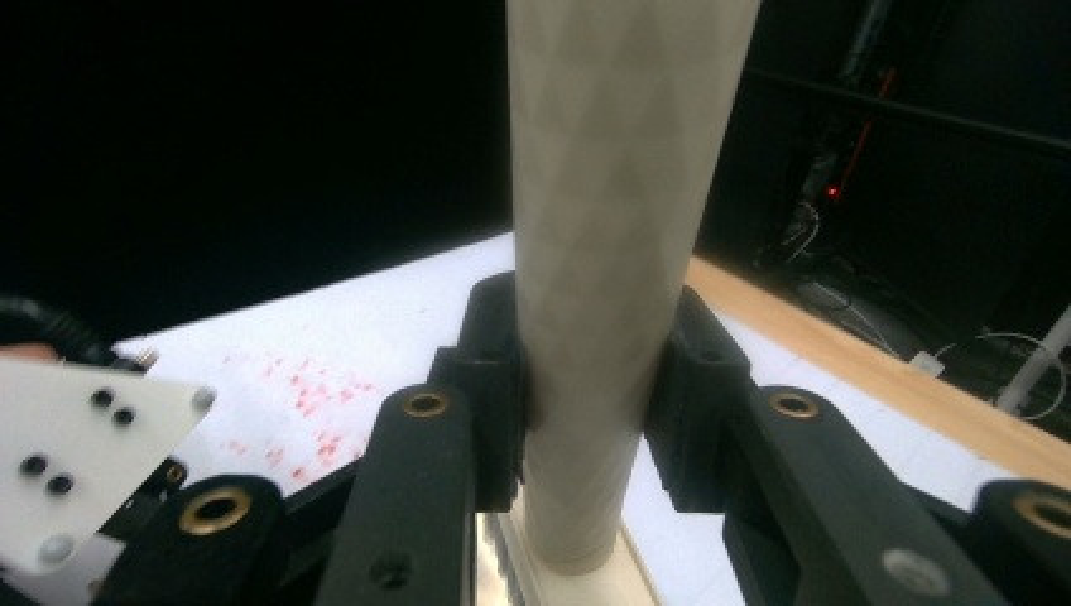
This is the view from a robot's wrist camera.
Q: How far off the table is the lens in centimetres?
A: It's 24.2cm up.
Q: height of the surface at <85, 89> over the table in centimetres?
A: Its height is 10.9cm.
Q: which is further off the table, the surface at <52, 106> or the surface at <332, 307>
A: It's the surface at <52, 106>.
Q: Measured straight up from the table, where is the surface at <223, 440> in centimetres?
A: Its height is 0.0cm.
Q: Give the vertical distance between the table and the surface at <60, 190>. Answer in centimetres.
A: It's 3.0cm up.
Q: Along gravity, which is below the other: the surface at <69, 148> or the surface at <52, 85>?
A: It's the surface at <69, 148>.
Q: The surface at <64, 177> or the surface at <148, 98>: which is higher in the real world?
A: The surface at <148, 98> is higher.
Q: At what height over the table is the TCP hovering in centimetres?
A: The drop is 17.6cm.
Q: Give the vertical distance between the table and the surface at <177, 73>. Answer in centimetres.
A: It's 11.6cm up.
